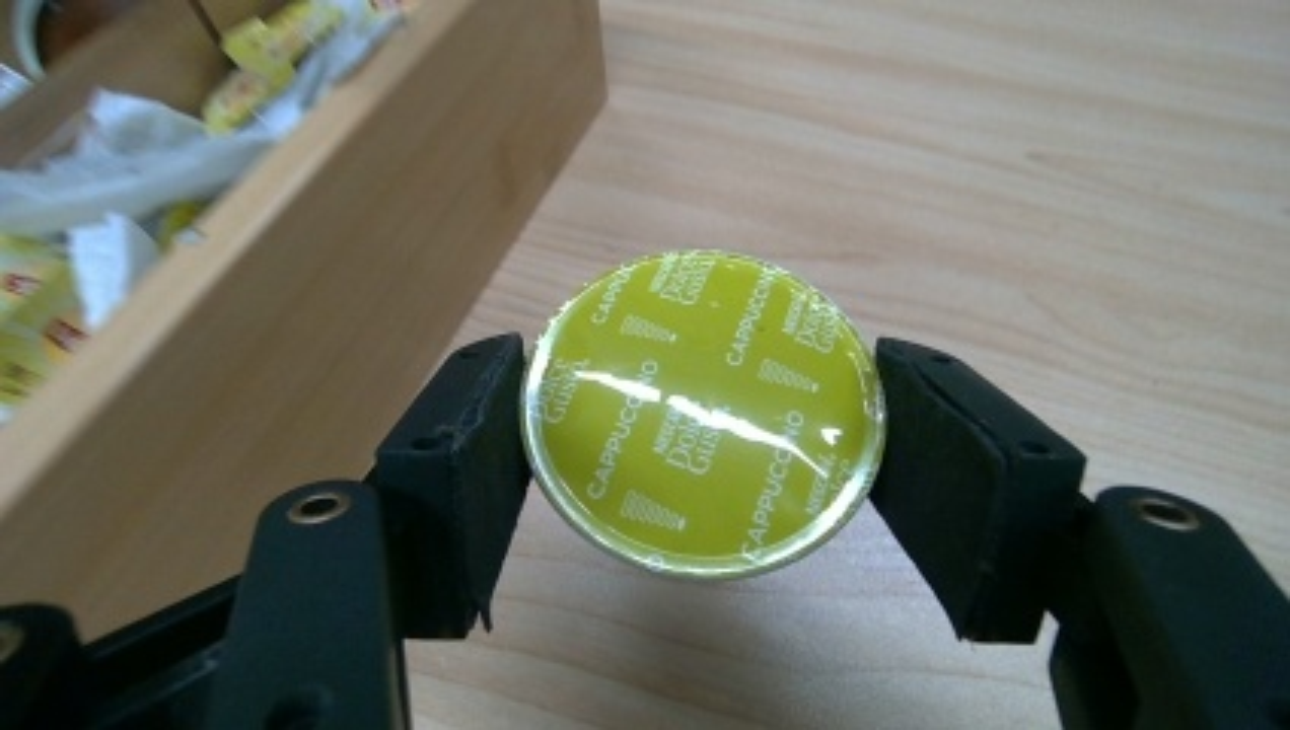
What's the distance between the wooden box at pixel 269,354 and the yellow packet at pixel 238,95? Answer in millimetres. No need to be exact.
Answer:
85
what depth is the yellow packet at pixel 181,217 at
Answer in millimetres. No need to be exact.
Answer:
132
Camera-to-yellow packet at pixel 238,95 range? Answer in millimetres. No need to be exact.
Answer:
170
